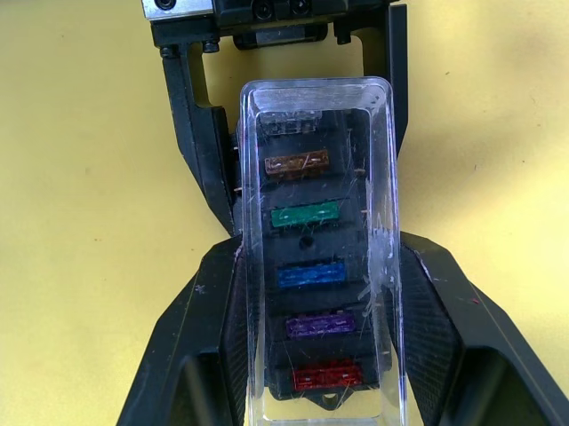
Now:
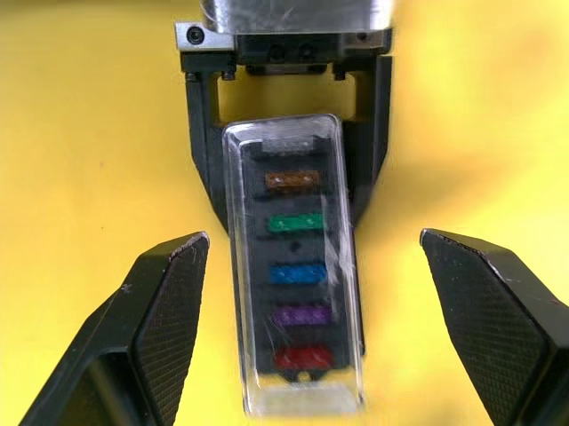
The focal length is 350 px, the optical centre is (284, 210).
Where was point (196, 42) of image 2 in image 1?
[167, 6]
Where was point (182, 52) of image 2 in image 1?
[153, 22]
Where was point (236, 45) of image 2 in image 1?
[215, 5]
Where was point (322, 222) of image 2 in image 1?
[336, 210]
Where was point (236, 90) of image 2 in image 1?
[224, 68]
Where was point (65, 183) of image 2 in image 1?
[44, 191]
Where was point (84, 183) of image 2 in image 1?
[65, 189]
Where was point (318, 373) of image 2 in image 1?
[348, 390]
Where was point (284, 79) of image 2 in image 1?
[279, 49]
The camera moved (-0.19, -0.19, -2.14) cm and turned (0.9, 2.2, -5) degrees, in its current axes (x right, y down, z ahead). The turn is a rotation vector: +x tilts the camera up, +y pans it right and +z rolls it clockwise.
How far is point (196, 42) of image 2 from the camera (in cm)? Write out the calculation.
Match in image 1: (167, 6)
Lens distortion: small
Corrected for the turn = (167, 6) rotated by (-0.9, -2.2, 5) degrees = (171, 1)
Parallax in y = 1 − 42 = -41 px
Pixels from centre = 1 − 210 = -209 px
Depth = (focal length × move down − pixels from centre × move ahead) / parallax = (350 × (-0.19) − (-209) × (-2.14)) / (-41) = (-66.5 − 447.26) / (-41) = -513.76 / (-41) = 12.5 cm
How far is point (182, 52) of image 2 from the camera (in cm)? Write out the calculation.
Match in image 1: (153, 22)
Lens distortion: small
Corrected for the turn = (153, 22) rotated by (-0.9, -2.2, 5) degrees = (156, 15)
Parallax in y = 15 − 52 = -37 px
Pixels from centre = 15 − 210 = -195 px
Depth = (focal length × move down − pixels from centre × move ahead) / parallax = (350 × (-0.19) − (-195) × (-2.14)) / (-37) = (-66.5 − 417.3) / (-37) = -483.8 / (-37) = 13.1 cm
